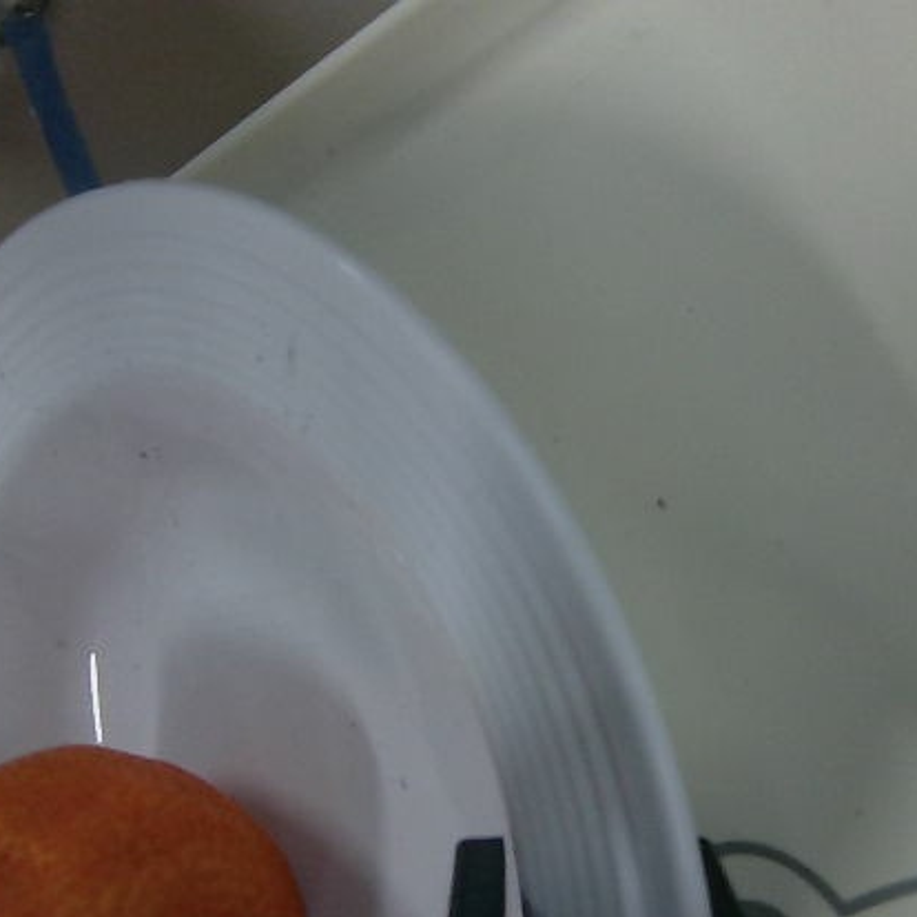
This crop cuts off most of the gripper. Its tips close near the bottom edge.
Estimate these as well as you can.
the tray at <898, 402> height off gripper centerline, wrist view: Up: 78 mm.
the orange at <78, 907> distance (gripper tips): 80 mm.
the tray at <898, 402> left or right of hand: Right.
camera-to-tray at <898, 402> distance: 154 mm.
